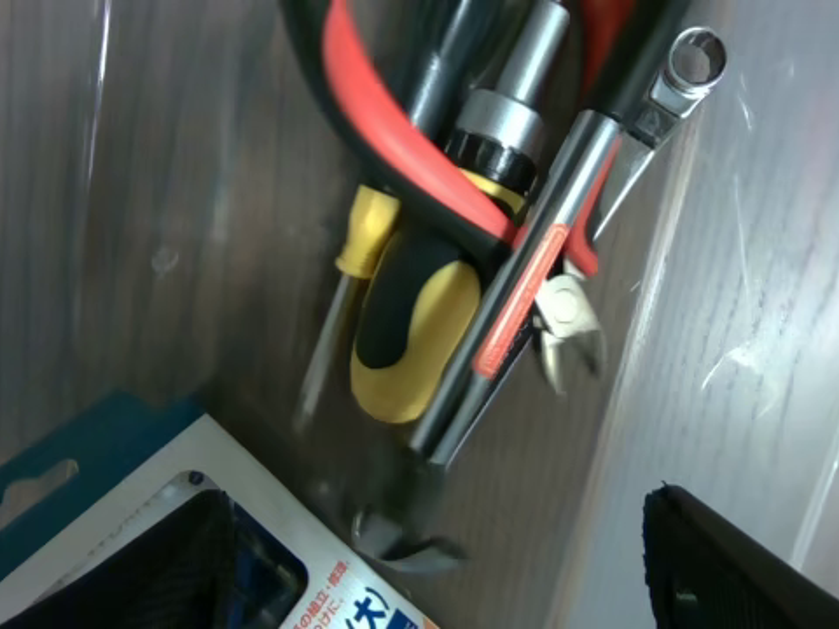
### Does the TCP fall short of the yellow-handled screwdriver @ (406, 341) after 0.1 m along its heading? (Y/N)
N.

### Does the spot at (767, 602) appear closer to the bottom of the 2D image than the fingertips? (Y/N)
Y.

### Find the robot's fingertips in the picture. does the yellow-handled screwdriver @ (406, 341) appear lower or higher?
Higher.

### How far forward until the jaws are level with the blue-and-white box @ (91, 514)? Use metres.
0.03 m.

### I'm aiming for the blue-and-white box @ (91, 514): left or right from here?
Left.

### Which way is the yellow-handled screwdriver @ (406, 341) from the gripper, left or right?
Left.

